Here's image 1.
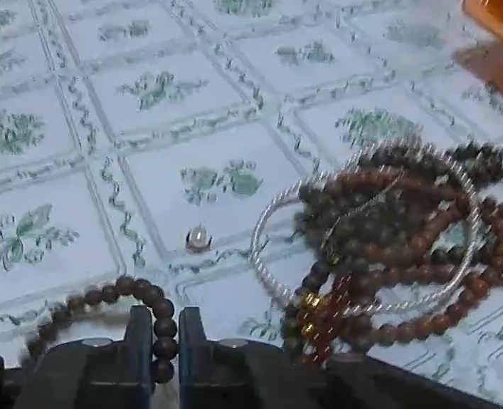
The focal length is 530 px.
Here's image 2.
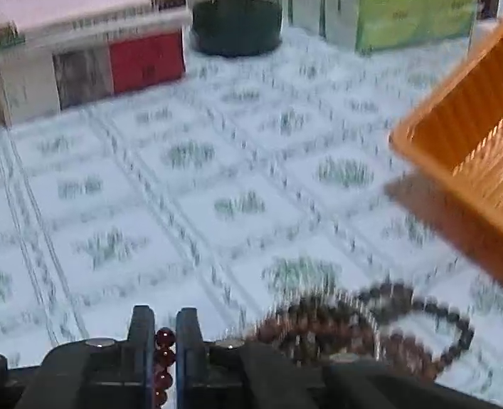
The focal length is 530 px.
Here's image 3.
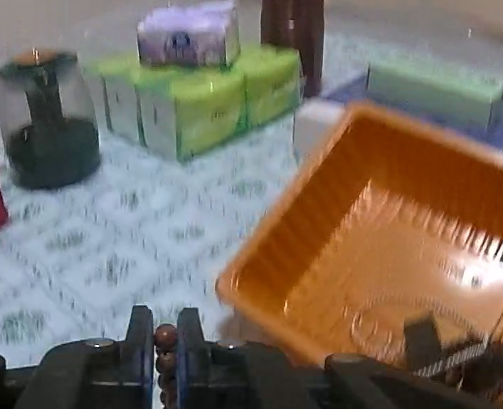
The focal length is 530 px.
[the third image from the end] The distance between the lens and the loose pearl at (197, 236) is 21.6 centimeters.
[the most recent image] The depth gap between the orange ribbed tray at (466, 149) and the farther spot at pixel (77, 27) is 102.4 centimeters.
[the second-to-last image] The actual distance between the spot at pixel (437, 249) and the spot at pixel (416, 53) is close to 38.1 centimeters.
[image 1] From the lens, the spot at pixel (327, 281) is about 20.7 centimeters away.
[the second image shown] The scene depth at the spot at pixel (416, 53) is 63.7 centimeters.
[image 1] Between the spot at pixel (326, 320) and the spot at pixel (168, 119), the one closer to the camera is the spot at pixel (326, 320).
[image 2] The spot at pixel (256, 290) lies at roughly 30.9 centimeters from the camera.
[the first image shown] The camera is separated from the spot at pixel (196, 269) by 20.7 centimeters.
